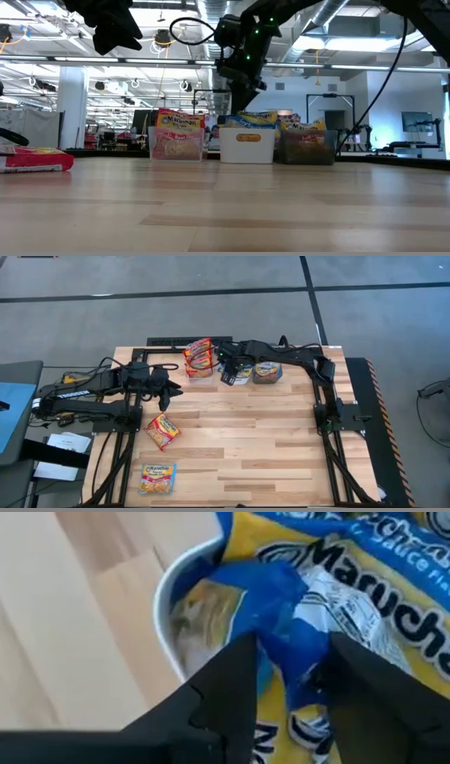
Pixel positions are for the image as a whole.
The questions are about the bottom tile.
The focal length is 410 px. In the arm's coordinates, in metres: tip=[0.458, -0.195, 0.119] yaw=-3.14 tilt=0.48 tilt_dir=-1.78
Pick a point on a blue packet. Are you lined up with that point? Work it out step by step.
Blue packet: at (400, 621)
Where the gripper would land: (289, 649)
Offset right in the image ≈ 0.040 m
Offset up in the image ≈ 0.008 m
Image right, in the arm's axes = (cos(yaw), sin(yaw)) = (cos(-3.14), sin(-3.14)) = (-1.000, -0.002)
Image up, in the arm's axes = (-sin(yaw), cos(yaw)) = (0.002, -1.000)
Move = offset right × image right + offset up × image up = 0.040 × (-1.000, -0.002) + 0.008 × (0.002, -1.000) = (-0.040, -0.008) m
Goal = tip + move = (0.458, -0.195) + (-0.040, -0.008) = (0.418, -0.203) m
Distance to move = √((-0.040)² + (-0.008)²) = 0.041 m
Lined up (within 0.02 m)? 0.041 ≥ 0.02, so no
